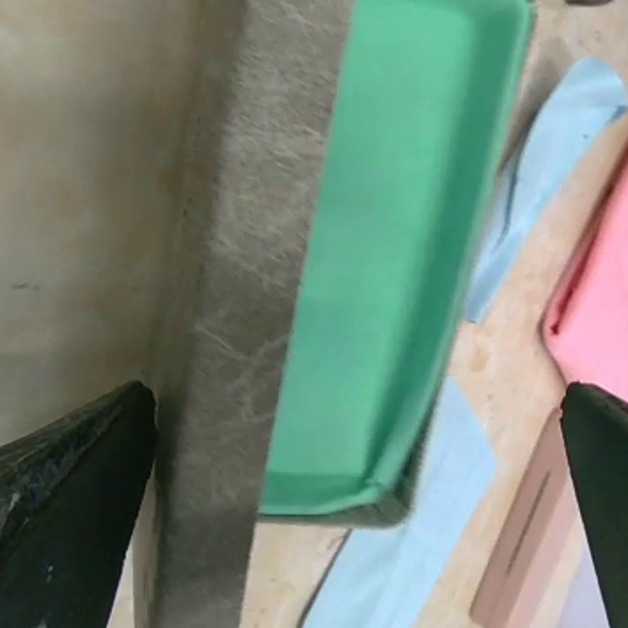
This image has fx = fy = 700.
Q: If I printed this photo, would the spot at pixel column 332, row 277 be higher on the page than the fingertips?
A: yes
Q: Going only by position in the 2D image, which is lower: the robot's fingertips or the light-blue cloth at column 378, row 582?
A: the light-blue cloth at column 378, row 582
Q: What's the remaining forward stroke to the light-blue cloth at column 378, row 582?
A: 1.3 inches
